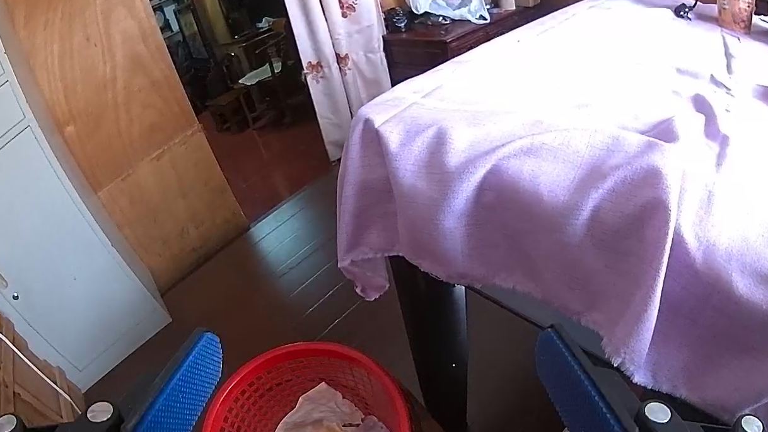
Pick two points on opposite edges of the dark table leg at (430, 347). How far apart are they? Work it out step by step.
Physical size ≈ 8.5 cm
Edges: (411, 353), (467, 338)
Size in the image = √((467 − 411)² + (353 − 338)²) = 58 px
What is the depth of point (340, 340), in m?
1.104
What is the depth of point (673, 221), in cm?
15.6
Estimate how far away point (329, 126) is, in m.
1.990
